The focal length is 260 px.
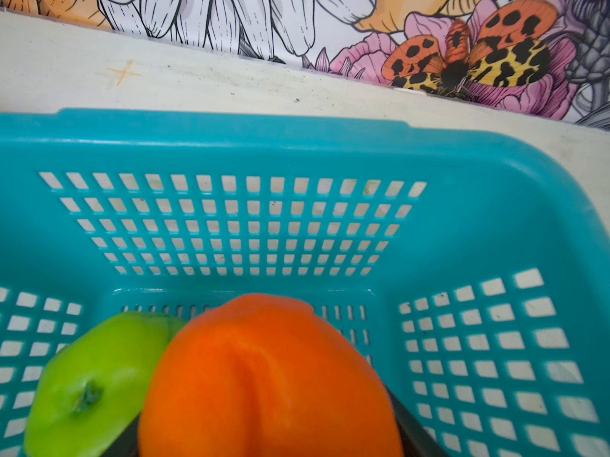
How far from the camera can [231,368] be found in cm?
5.7

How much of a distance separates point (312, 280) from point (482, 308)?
9.1 centimetres

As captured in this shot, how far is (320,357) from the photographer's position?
63 mm

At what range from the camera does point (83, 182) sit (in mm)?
101

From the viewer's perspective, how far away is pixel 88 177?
97mm

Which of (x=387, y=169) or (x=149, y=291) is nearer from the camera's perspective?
(x=387, y=169)

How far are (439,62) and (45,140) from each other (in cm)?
33.9

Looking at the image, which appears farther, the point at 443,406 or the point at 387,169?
the point at 443,406

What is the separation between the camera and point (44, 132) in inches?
3.34

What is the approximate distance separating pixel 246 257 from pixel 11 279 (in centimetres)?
11.3

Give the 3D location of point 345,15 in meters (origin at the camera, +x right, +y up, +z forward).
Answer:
(0.037, 0.192, 0.266)

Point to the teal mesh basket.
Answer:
(231, 130)

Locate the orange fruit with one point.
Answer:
[262,380]

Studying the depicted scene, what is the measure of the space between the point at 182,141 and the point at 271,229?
61mm

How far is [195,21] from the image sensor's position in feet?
0.92

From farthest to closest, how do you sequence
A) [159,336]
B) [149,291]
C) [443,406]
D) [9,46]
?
[9,46]
[149,291]
[443,406]
[159,336]

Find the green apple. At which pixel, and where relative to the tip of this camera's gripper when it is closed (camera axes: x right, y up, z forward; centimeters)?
(89, 384), offset (-6.7, 0.2, -0.8)

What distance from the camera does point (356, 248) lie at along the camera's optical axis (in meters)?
0.15

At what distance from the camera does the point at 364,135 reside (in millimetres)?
108

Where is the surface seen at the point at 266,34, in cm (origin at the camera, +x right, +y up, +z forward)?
(-4.4, 19.6, 28.5)
